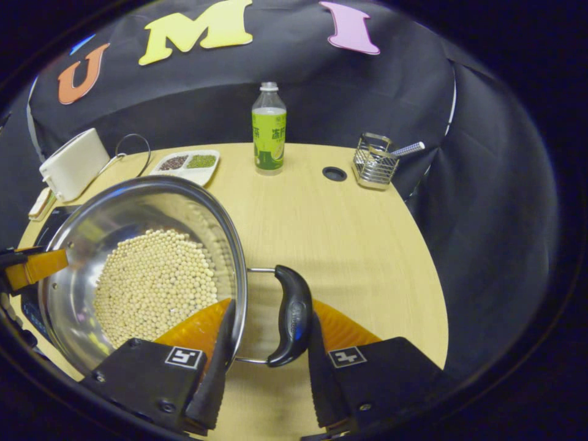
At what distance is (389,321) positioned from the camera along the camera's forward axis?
218 mm

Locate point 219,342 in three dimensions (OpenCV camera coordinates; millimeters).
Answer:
(-34, 69, 74)

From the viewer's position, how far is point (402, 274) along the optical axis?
27.2 cm

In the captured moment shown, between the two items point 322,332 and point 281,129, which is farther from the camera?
point 281,129

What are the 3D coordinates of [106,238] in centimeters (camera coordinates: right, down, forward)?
(-24.1, 2.5, 16.5)

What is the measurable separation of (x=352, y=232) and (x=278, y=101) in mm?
291

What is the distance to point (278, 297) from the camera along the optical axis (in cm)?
23.4

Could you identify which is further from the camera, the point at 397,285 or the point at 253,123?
the point at 253,123

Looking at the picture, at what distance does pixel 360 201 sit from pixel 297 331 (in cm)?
33.2

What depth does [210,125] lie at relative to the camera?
49.6 cm

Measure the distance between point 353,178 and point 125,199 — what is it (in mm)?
434

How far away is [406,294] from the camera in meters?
0.248

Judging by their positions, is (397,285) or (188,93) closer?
(397,285)

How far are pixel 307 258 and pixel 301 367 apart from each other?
0.571 ft

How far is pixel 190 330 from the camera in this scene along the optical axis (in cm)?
8.0

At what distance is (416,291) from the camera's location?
25.1 centimetres

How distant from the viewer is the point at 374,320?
0.219 meters

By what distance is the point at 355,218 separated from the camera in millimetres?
345

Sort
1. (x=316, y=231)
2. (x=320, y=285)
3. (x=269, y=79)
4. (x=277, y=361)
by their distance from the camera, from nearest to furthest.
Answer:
1. (x=277, y=361)
2. (x=320, y=285)
3. (x=316, y=231)
4. (x=269, y=79)

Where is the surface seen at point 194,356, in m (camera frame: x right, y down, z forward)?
(-0.038, 0.064, 0.053)

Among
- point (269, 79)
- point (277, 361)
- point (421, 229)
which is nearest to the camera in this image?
point (277, 361)

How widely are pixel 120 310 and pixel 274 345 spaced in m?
0.186

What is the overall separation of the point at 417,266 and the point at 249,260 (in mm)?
283
